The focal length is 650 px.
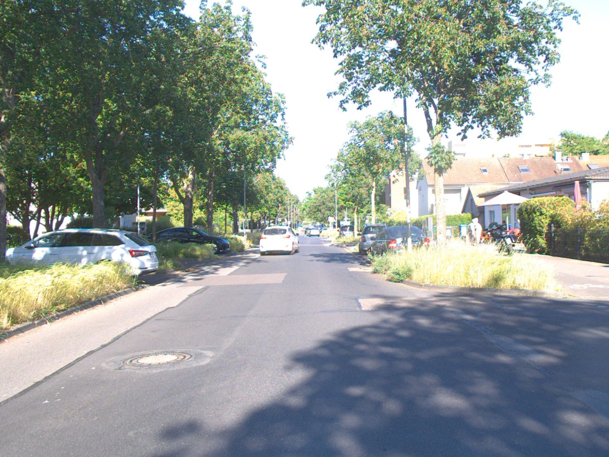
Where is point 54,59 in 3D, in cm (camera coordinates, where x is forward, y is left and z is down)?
(1645, 623, -402)

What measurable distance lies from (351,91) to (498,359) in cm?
1218

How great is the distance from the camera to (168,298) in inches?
562

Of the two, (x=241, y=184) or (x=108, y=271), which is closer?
(x=108, y=271)

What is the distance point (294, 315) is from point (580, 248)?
50.9 ft

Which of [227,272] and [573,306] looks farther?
[227,272]

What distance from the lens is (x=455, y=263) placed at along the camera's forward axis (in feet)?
52.7

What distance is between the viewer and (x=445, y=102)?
18.7 metres

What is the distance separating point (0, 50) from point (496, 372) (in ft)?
47.0

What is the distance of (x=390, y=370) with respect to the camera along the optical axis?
6.64 metres

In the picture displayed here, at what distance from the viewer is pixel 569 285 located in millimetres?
14454

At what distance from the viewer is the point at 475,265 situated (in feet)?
49.8

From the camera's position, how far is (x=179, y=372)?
691cm

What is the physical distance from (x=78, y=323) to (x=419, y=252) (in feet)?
40.1

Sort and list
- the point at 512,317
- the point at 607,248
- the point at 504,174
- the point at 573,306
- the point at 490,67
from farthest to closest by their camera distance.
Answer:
the point at 504,174 → the point at 607,248 → the point at 490,67 → the point at 573,306 → the point at 512,317

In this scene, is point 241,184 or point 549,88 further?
point 241,184

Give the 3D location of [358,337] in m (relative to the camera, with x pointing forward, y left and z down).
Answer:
(8.61, -0.71, 1.37)

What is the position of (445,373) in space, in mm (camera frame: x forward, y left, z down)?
(6548, -1428, 1390)

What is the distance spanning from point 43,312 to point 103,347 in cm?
352

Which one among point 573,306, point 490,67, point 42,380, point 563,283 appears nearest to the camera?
point 42,380

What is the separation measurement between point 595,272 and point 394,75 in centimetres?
760

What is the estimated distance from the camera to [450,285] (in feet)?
49.8

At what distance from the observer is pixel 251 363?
23.9ft
